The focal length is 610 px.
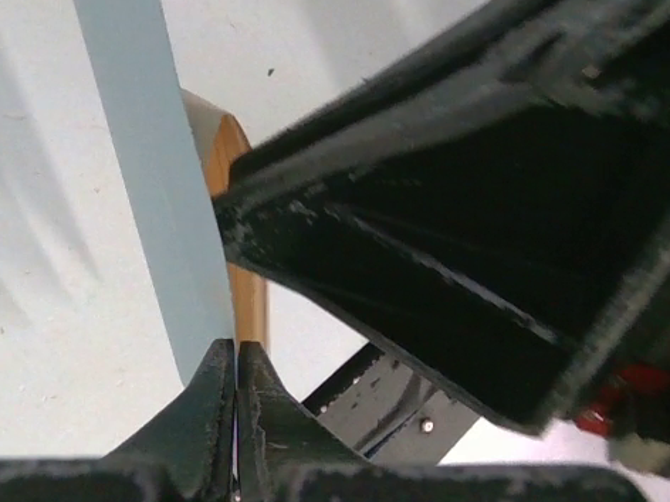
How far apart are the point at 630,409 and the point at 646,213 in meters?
0.035

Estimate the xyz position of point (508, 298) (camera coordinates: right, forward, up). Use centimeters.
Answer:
(3.0, 11.2, -0.8)

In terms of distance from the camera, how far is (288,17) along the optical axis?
376 mm

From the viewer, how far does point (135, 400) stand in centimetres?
33.7

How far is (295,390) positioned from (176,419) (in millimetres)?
324

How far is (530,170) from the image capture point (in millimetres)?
102

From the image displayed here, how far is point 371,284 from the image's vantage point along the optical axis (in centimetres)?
12.4

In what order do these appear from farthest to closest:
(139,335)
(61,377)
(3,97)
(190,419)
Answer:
(139,335), (61,377), (3,97), (190,419)

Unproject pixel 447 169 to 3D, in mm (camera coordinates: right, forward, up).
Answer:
(18, 107, 14)

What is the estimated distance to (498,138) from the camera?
3.96 inches

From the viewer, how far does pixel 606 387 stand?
0.358 ft

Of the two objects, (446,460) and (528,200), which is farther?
(446,460)

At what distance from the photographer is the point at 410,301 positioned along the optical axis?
0.122 m

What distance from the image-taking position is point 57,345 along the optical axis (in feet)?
1.002

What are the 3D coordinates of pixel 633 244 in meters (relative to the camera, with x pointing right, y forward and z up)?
(0.042, 0.095, 0.001)

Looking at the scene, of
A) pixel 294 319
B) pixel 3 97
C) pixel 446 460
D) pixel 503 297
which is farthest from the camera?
pixel 446 460

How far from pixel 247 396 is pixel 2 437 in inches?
9.99

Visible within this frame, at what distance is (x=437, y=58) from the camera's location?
122 mm

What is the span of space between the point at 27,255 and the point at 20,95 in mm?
79

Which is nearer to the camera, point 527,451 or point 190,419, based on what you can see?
point 190,419

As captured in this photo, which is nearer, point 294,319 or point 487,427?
point 294,319

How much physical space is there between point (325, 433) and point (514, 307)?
4.3 centimetres

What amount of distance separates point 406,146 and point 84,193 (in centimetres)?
24.9
